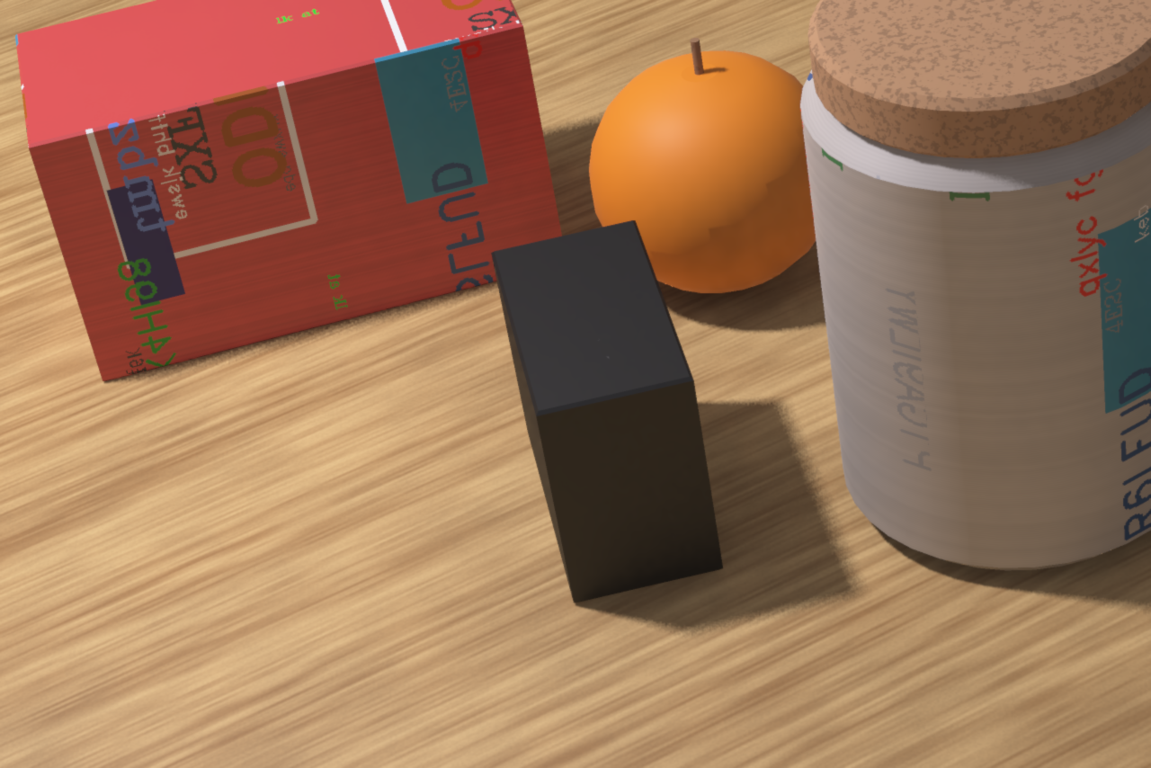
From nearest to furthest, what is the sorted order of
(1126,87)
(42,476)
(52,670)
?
(1126,87) → (52,670) → (42,476)

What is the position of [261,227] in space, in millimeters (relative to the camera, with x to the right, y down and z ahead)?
(-87, -44, 744)

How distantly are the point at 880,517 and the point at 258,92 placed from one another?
0.21 metres

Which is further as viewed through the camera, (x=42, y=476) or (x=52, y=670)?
(x=42, y=476)

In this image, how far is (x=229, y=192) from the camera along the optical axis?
73.5cm

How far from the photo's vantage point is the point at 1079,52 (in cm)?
57.0

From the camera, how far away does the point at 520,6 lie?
905 millimetres

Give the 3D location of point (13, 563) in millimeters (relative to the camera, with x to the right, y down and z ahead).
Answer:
(-147, 47, 700)

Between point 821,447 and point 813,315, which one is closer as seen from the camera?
point 821,447

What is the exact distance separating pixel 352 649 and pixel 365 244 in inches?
5.76

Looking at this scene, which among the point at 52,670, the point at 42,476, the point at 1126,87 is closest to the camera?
the point at 1126,87

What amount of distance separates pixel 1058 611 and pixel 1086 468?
36 mm

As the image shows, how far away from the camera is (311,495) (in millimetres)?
704

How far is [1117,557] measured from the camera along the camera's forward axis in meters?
0.64

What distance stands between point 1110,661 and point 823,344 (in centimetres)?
14.7

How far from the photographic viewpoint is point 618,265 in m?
0.66

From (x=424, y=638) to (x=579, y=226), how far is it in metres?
0.18

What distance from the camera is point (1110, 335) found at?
594 millimetres

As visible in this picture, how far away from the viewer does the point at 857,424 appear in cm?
63.5

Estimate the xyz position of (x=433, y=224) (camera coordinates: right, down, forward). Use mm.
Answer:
(-40, -45, 756)

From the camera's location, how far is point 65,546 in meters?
0.70

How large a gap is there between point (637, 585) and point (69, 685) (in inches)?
5.57

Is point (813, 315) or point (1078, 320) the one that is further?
point (813, 315)
